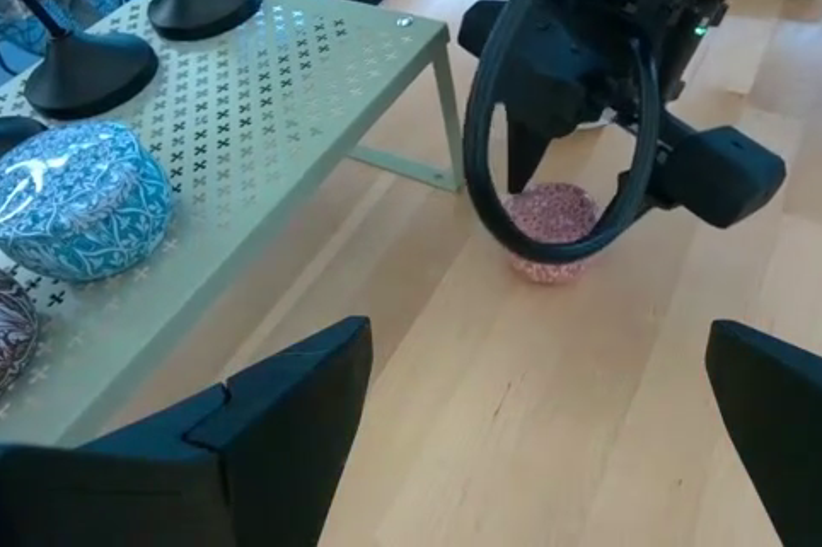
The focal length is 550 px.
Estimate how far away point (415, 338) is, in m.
0.35
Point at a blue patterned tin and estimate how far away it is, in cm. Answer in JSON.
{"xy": [69, 200], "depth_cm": 19.7}
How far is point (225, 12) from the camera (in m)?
0.32
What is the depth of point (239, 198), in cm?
24.2
